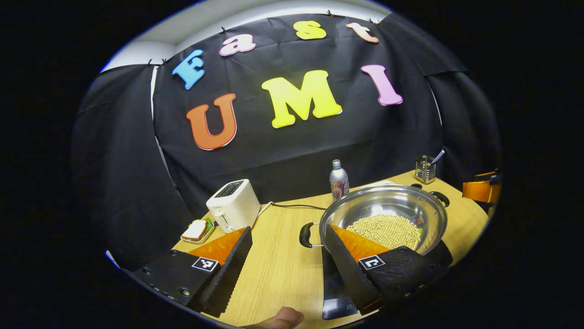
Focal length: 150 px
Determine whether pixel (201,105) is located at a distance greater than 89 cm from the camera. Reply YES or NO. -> NO
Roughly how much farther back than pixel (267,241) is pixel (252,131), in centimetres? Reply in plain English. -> The difference in camera distance, pixel (252,131) minus pixel (267,241), is 28.8 cm.
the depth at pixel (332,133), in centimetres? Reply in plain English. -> From where the picture was taken, pixel (332,133) is about 64.5 cm away.
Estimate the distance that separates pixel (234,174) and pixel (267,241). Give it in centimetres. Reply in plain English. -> Measured point to point, pixel (234,174) and pixel (267,241) are 44.4 cm apart.
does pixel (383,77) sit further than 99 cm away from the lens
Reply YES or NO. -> NO
